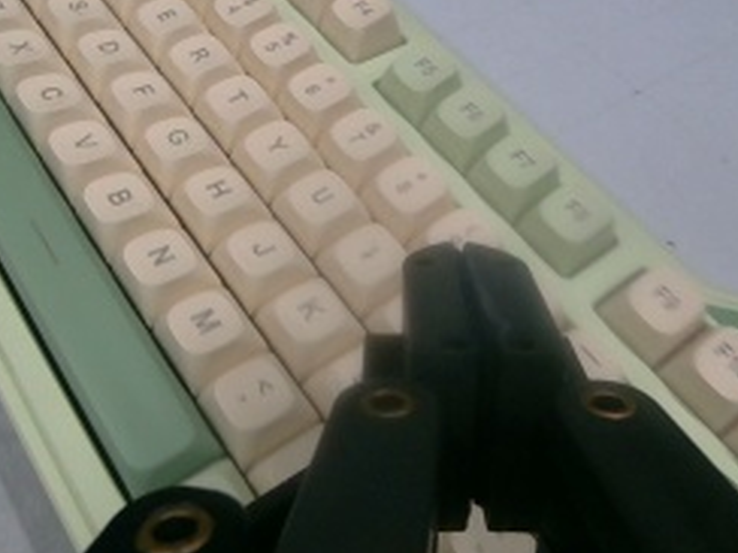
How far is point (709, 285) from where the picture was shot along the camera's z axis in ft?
0.640

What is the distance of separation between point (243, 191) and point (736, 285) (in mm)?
150

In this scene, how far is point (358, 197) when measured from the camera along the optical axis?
157 millimetres

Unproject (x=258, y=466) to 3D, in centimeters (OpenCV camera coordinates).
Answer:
(-2.0, 3.5, 12.1)

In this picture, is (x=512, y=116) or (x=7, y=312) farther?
(x=512, y=116)

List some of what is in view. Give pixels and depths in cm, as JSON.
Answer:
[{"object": "cream keys", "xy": [264, 191], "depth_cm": 15.8}]

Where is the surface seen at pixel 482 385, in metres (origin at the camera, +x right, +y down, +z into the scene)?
(0.014, 0.013, 0.079)

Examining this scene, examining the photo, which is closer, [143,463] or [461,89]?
[143,463]

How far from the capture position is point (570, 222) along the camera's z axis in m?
0.151

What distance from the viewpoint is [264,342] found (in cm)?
13.7

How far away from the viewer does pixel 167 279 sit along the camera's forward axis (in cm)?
13.9

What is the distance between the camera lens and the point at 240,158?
162 millimetres

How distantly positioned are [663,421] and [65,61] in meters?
0.169

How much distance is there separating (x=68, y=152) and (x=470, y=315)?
0.111 meters

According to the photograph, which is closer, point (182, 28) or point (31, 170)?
point (31, 170)

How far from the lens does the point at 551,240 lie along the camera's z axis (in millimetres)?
152

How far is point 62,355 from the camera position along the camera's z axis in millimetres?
130

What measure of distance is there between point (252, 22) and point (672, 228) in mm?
142
